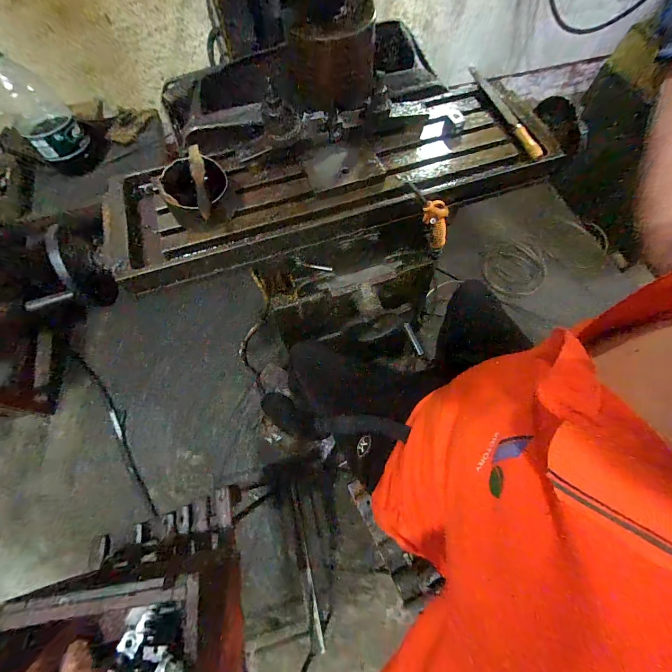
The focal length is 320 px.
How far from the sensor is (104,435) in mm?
1233

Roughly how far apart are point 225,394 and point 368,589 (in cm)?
87.9

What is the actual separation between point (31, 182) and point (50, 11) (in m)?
0.587

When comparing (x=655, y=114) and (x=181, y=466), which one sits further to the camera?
(x=181, y=466)

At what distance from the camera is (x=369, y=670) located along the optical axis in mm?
1053

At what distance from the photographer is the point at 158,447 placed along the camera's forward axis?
1.213 m

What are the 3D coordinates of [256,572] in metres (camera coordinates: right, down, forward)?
(-0.250, 0.745, 1.009)

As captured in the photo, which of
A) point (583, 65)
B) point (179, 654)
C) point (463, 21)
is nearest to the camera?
point (179, 654)

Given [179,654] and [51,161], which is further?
[51,161]

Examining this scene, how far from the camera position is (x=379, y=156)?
59.1 centimetres

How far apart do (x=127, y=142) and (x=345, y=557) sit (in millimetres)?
1737

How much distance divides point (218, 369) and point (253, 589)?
772mm

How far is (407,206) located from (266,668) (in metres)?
1.271

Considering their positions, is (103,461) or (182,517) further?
(103,461)

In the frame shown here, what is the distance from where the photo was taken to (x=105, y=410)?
49.70 inches

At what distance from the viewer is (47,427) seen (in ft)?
3.937

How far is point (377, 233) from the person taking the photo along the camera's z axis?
0.600 m

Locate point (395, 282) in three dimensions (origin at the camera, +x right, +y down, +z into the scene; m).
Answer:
(0.131, -0.119, 0.707)

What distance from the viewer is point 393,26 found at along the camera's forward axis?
27.74 inches

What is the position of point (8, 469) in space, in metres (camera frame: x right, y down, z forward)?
(-1.133, 0.461, 1.105)

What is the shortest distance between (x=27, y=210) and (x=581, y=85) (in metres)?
2.975

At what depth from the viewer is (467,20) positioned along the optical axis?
4.952 feet

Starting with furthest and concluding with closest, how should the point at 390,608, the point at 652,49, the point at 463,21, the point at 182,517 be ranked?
the point at 463,21 → the point at 390,608 → the point at 182,517 → the point at 652,49
